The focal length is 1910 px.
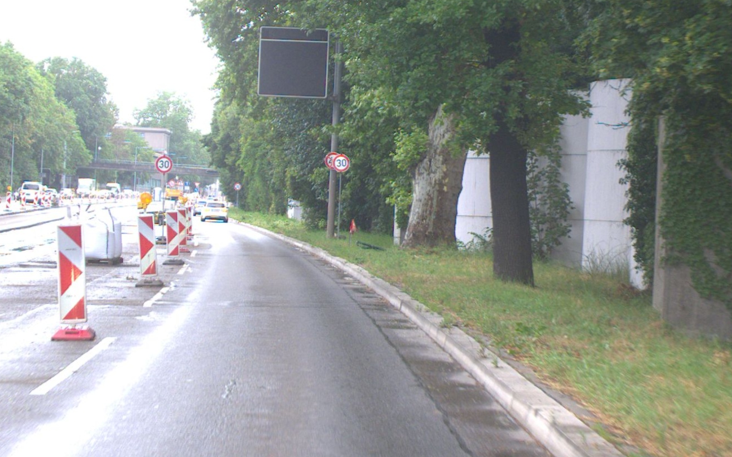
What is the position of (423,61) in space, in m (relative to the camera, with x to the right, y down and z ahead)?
(0.92, -2.68, 30.77)

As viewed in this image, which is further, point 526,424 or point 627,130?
point 627,130

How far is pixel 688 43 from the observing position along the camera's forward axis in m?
19.9

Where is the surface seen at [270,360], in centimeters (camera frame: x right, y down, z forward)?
(-88, 123, 1777)

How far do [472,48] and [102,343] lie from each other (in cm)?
1233

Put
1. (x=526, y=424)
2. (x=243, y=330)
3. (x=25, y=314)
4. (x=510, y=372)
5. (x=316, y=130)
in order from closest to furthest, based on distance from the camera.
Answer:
(x=526, y=424)
(x=510, y=372)
(x=243, y=330)
(x=25, y=314)
(x=316, y=130)

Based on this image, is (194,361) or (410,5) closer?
(194,361)

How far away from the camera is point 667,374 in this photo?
49.8ft

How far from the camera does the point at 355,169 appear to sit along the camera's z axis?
63859 millimetres

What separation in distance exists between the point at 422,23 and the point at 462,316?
33.3 feet

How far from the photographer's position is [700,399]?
42.0ft

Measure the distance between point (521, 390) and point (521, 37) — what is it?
1831cm

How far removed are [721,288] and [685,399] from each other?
12.3 metres

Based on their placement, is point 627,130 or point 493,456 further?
point 627,130

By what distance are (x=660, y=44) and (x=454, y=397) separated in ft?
24.0

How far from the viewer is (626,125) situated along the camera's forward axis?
40898 mm

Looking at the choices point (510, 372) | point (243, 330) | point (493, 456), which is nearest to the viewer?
point (493, 456)

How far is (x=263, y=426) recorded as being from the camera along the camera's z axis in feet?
41.6

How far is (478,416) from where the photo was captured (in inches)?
529

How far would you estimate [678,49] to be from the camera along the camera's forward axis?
66.1ft

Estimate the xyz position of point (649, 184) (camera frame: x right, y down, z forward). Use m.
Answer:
(4.84, -0.75, 32.70)

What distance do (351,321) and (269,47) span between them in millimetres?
49643

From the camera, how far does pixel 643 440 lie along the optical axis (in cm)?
1122
